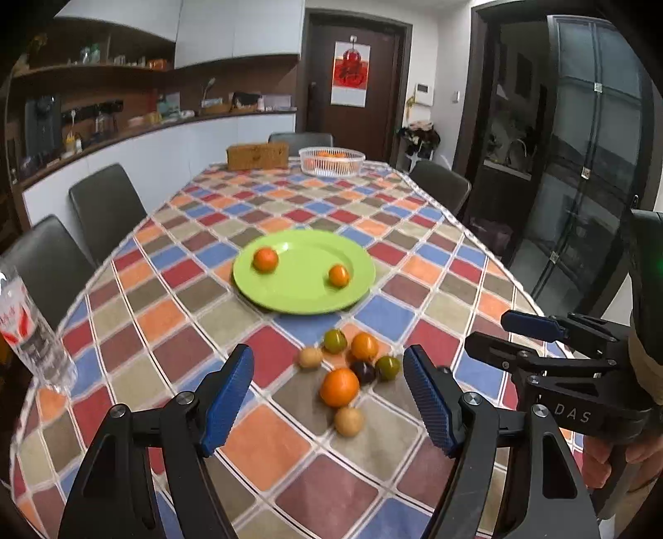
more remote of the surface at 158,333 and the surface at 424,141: The surface at 424,141
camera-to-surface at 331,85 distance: 186 centimetres
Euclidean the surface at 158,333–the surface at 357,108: 251 centimetres
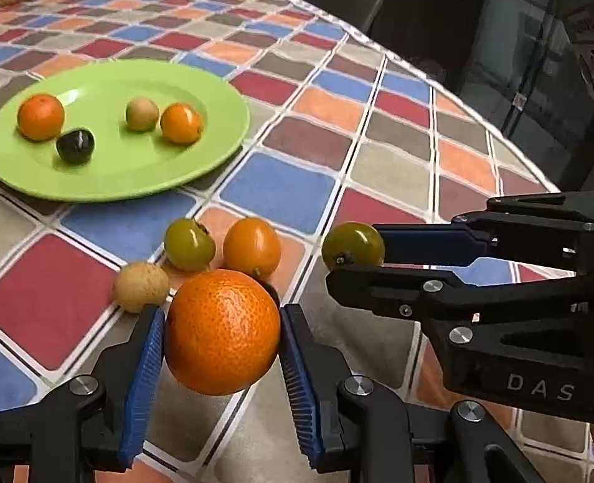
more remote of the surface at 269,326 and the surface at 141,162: The surface at 141,162
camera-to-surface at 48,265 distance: 18 centimetres
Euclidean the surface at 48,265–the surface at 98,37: 42 centimetres
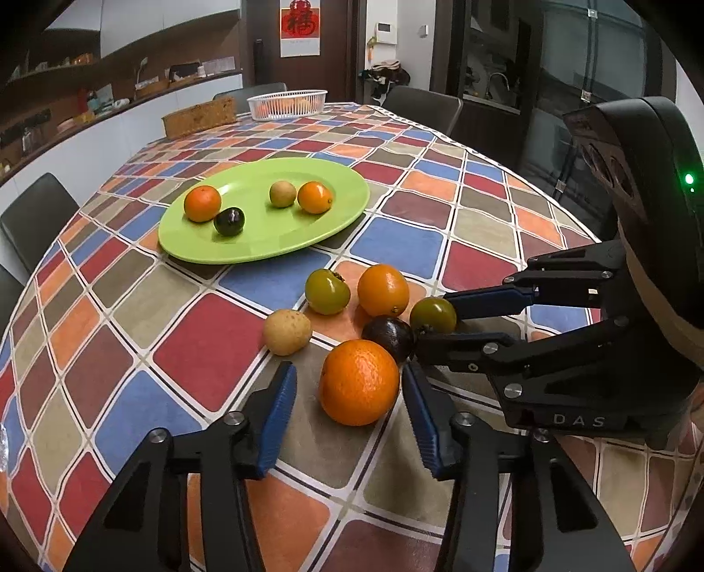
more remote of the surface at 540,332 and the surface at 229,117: The surface at 229,117
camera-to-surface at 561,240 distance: 26 centimetres
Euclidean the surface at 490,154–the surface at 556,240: 228 centimetres
